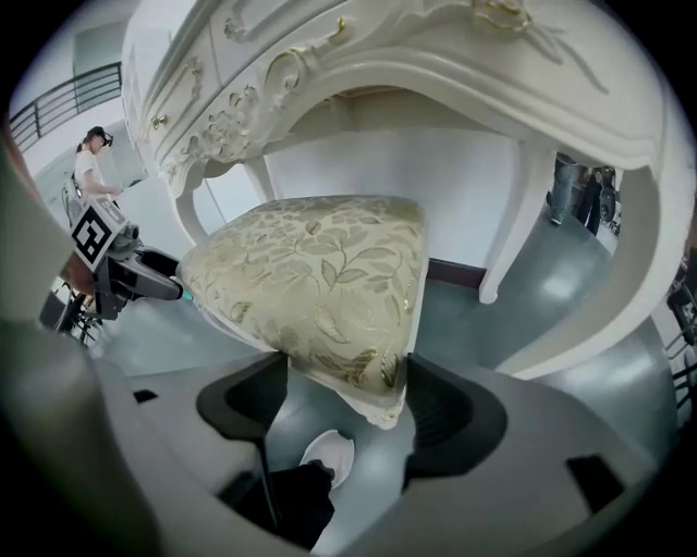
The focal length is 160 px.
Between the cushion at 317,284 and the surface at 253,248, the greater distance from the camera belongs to the surface at 253,248.
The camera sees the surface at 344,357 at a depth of 7.6 cm.
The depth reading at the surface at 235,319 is 10.4 cm.
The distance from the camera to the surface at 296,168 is 56.6 cm.
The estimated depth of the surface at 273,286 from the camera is 10.5 cm.
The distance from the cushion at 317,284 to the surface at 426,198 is 50.9 cm.
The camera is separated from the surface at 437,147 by 34.6 cm.
